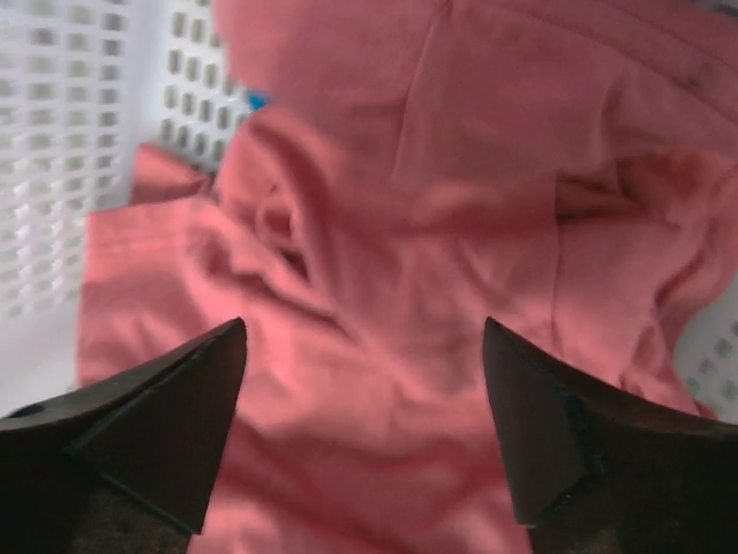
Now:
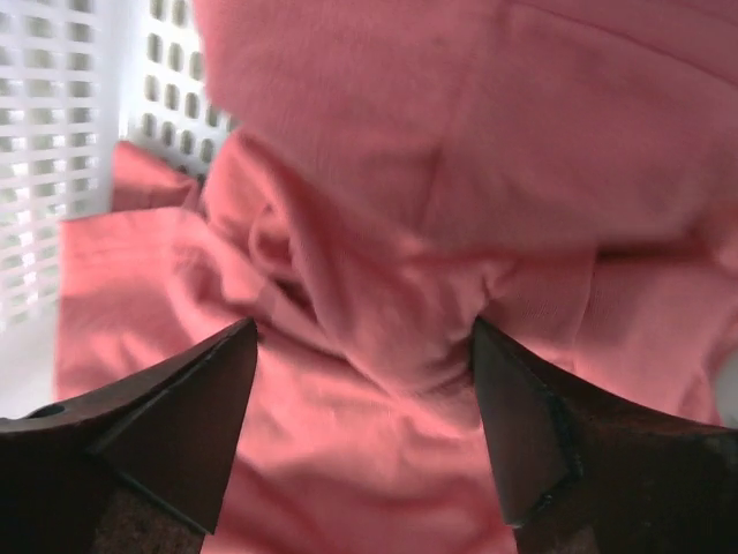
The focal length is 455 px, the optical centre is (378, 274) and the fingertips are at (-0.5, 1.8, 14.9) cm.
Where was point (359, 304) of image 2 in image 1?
[349, 272]
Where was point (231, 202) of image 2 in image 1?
[241, 185]
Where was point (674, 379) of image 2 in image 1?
[631, 330]
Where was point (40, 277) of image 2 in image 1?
[66, 264]
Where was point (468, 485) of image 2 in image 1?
[453, 444]
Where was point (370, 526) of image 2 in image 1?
[365, 484]
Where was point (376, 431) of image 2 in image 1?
[368, 390]
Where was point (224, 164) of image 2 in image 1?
[235, 151]
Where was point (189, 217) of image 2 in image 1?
[202, 204]
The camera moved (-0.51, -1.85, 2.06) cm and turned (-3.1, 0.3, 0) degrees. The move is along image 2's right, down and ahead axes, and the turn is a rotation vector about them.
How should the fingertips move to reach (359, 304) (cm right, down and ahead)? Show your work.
Match in image 1: (349, 272)
Lens distortion: small
Without the rotation = (349, 272) rotated by (3.1, -0.3, 0) degrees = (347, 247)
Parallax in y = 247 - 304 = -57 px
Pixels from centre = 247 - 274 = -27 px
Depth = (focal length * move down - pixels from centre * move ahead) / parallax = (455 * (-1.85) - (-27) * 2.06) / (-57) = (-841.75 - (-55.62)) / (-57) = -786.13 / (-57) = 13.8 cm
Right of the camera = (x - centre x) * depth / focal length = (359 - 378) * 13.8 / 455 = -0.6 cm
Down from the camera = (y - centre y) * depth / focal length = (304 - 274) * 13.8 / 455 = 0.9 cm
From the fingertips = (right, down, depth) - fingertips = (-0.6, 0.9, 13.8) - (-0.5, 1.8, 14.9) = (-0.1, -0.9, -1.1) cm
Between the fingers? maybe
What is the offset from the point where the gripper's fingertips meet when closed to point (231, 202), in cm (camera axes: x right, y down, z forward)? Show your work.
Match in image 1: (241, 185)
Lens distortion: small
Without the rotation = (241, 185) rotated by (3.1, -0.3, 0) degrees = (237, 159)
Parallax in y = 159 - 202 = -43 px
Pixels from centre = 159 - 274 = -115 px
Depth = (focal length * move down - pixels from centre * move ahead) / parallax = (455 * (-1.85) - (-115) * 2.06) / (-43) = (-841.75 - (-236.9)) / (-43) = -604.85 / (-43) = 14.1 cm
Right of the camera = (x - centre x) * depth / focal length = (231 - 378) * 14.1 / 455 = -4.6 cm
Down from the camera = (y - centre y) * depth / focal length = (202 - 274) * 14.1 / 455 = -2.2 cm
From the fingertips = (right, down, depth) - fingertips = (-4.6, -2.2, 14.1) - (-0.5, 1.8, 14.9) = (-4.1, -4.0, -0.8) cm
Between the fingers? no
